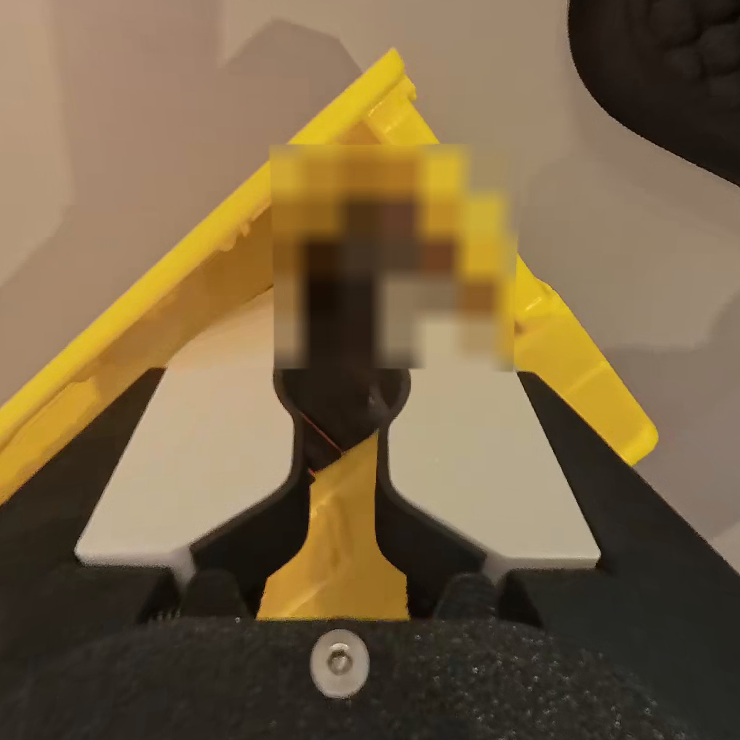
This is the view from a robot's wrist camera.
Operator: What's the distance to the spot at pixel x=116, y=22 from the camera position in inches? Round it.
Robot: 6
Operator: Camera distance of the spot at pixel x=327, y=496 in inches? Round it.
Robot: 7
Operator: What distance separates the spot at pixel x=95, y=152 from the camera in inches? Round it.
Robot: 6
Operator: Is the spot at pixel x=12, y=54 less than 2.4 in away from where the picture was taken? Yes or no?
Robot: no
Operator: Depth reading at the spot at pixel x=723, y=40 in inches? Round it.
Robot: 6
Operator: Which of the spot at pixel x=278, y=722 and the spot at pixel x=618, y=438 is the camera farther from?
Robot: spot at pixel x=618, y=438
